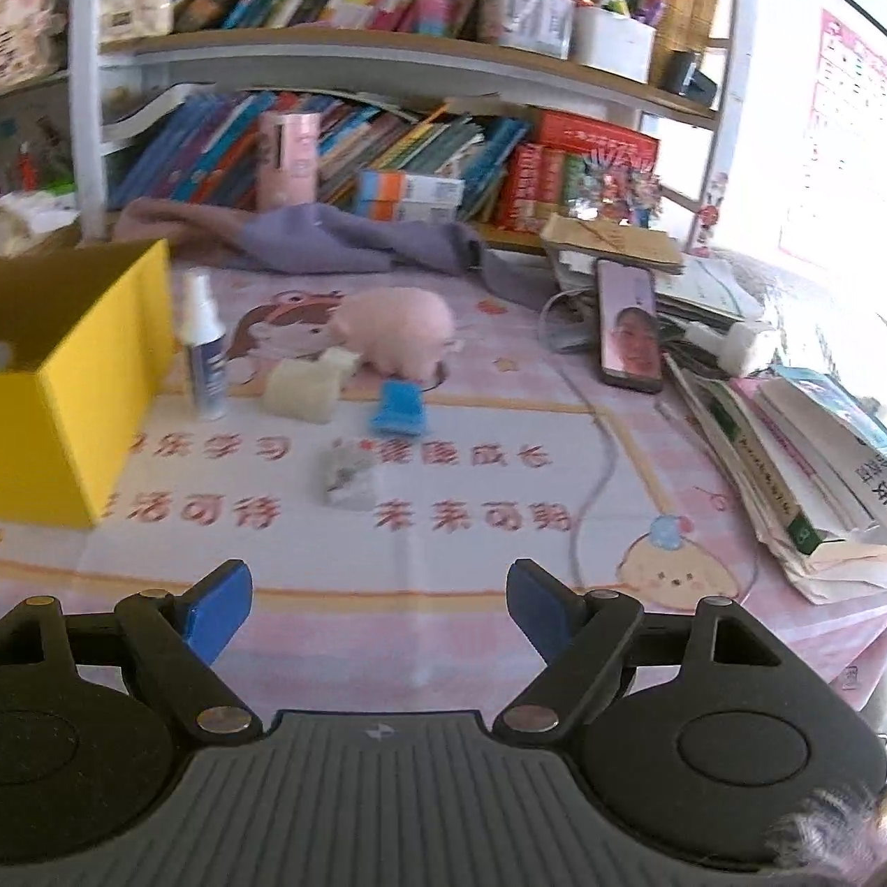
Planning a pinch grasp on the foam block: how wide is it? Give it in millimetres. Digits only.
58

How far away from the viewer does the foam block sit? Give it in millimetres. Digits only.
389

Between the yellow box and the small packet, which is further from where the shot was taken?
small packet

What's farther from the viewpoint: the spray bottle or the pink pig?
pink pig

